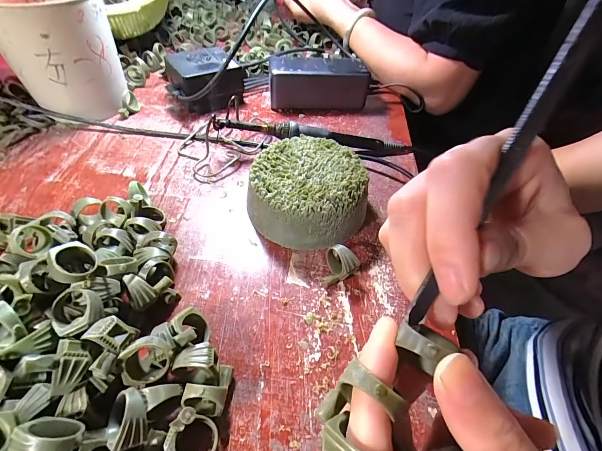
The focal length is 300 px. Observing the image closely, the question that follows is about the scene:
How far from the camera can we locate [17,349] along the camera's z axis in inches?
6.24

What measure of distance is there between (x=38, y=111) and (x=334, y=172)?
34.6cm

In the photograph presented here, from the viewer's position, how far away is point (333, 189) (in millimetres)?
241

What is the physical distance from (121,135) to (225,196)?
6.47 inches

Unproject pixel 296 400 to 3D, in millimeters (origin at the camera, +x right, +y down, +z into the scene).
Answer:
(-3, 105, 180)

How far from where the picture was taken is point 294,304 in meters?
0.222

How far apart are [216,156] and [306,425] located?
0.267m

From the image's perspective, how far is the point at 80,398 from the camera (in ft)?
0.505

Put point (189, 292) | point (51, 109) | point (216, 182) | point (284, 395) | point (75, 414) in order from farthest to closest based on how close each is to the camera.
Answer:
point (51, 109), point (216, 182), point (189, 292), point (284, 395), point (75, 414)

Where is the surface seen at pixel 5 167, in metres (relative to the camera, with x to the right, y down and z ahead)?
(-0.295, -0.058, 0.301)

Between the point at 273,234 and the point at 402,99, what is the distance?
321mm

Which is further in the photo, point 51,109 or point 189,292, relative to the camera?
point 51,109

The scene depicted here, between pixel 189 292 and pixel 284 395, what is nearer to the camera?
pixel 284 395

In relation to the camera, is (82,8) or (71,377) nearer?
(71,377)

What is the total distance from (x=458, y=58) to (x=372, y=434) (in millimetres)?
452

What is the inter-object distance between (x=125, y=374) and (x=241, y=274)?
9.8cm

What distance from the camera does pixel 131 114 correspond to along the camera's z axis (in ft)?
1.231

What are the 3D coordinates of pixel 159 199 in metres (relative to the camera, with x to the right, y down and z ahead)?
(-0.134, -0.024, 0.286)

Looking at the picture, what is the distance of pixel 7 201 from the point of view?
10.66 inches

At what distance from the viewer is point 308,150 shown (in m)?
0.271

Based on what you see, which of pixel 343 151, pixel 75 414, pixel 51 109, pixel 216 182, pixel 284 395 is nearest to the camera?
pixel 75 414

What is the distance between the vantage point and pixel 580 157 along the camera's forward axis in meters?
0.262

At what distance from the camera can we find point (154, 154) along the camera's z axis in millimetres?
329
